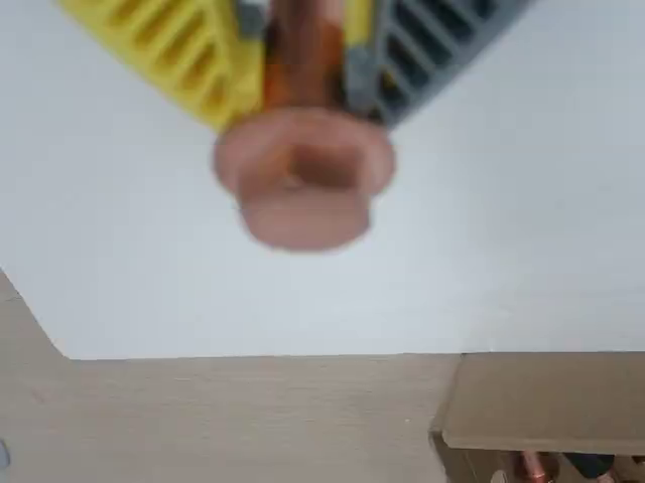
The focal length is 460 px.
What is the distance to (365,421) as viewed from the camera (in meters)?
0.297

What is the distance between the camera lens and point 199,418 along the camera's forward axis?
0.951 feet

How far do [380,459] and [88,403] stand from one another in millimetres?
188

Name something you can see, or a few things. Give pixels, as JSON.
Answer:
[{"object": "copper bolt", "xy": [303, 176]}]

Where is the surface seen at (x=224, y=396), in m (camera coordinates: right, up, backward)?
(-0.055, -0.102, -0.291)

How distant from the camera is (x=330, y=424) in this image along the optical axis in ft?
0.965

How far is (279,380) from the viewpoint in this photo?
29.6 cm

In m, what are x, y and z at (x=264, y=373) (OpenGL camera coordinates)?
(-0.030, -0.089, -0.296)

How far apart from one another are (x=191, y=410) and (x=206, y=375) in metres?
0.022

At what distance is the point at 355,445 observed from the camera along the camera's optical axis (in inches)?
11.55

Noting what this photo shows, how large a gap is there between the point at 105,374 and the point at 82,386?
14 millimetres

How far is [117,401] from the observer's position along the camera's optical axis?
0.288m

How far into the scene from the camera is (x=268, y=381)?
0.296 m

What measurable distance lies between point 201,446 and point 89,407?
74 mm

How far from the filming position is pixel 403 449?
0.295m
